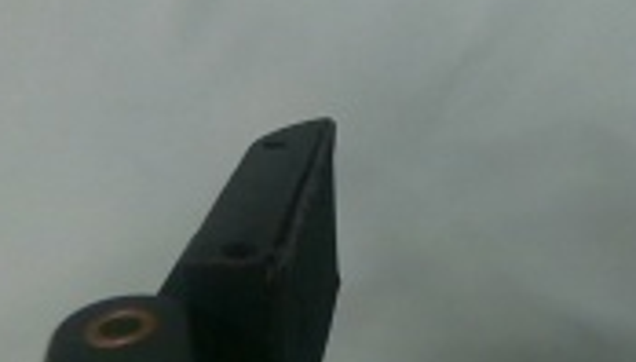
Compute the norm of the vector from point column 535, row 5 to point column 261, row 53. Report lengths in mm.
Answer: 54 mm
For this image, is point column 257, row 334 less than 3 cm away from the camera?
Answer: no
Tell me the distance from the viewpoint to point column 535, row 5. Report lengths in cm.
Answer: 15.0 cm
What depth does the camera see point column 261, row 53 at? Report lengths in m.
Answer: 0.153 m
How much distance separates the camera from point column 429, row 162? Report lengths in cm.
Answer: 14.0 cm
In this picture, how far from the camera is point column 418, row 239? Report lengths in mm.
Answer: 135 mm
